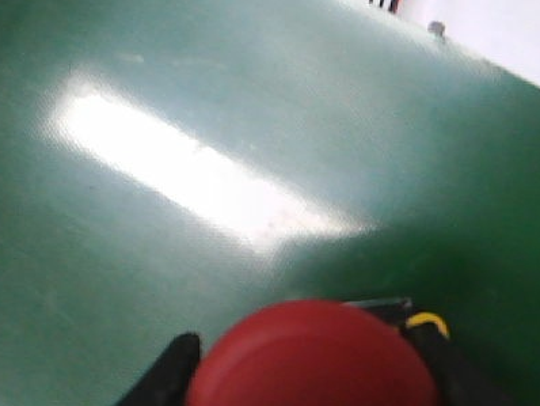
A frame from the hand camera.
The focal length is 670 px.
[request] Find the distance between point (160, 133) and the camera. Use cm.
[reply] 18.3 cm, roughly.
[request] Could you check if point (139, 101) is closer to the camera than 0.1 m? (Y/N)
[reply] N
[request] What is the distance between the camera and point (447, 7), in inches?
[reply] Estimated at 9.8 in.
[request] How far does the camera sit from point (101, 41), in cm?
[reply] Close to 18.7 cm.
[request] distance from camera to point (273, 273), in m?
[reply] It's about 0.177 m away.
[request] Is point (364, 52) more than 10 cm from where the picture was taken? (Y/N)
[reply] Y
